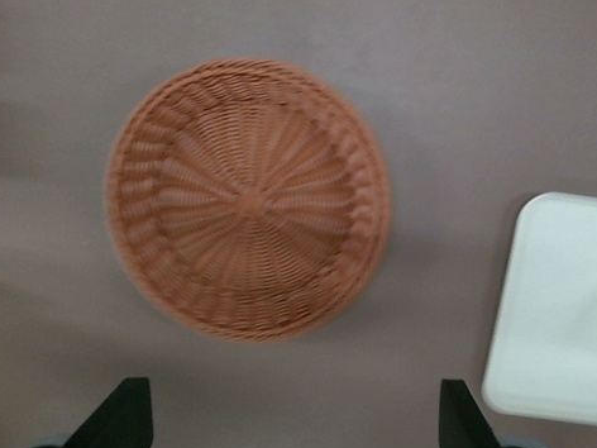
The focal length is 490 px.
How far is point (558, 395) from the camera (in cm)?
58.8
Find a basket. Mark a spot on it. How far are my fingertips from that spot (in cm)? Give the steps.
Where the fingertips would meet: pixel (299, 385), depth: about 16.3 cm
Basket: pixel (249, 211), depth: about 54.5 cm
Ahead = object depth - fingertip depth = 54.5 - 16.3 = 38.2 cm
Right of the fingertips: about -8.4 cm
Down from the fingertips: about -7.0 cm
Total distance = sqrt(ahead^2 + right^2 + down^2) = sqrt(38.2^2 + (-8.4)^2 + (-7.0)^2) = 39.7 cm
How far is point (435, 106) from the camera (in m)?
0.531
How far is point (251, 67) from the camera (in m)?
0.472
